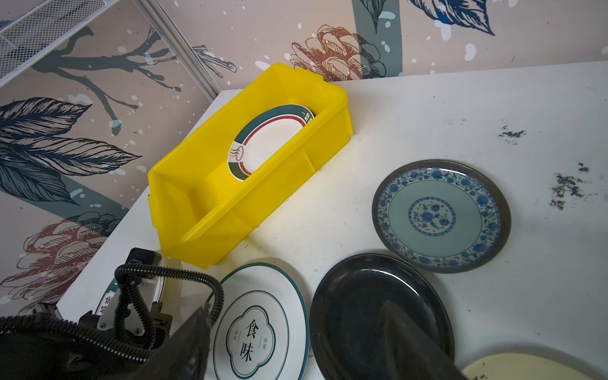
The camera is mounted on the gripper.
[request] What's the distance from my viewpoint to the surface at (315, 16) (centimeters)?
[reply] 47.8
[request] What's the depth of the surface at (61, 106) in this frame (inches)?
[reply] 20.2
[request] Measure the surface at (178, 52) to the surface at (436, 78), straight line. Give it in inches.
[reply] 28.7
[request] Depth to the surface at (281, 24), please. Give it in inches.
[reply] 20.5
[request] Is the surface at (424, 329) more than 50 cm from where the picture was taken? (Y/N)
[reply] N
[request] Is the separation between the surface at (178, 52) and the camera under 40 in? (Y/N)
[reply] Y
